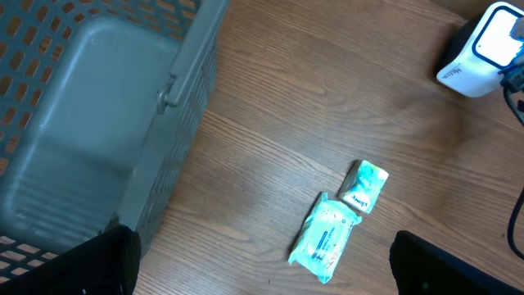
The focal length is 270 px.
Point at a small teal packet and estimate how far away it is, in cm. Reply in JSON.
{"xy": [332, 220], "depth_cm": 42.7}
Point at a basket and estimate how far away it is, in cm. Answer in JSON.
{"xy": [108, 61], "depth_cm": 42.3}
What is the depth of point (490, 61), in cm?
42.1
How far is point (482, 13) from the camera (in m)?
0.428
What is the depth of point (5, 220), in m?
0.385
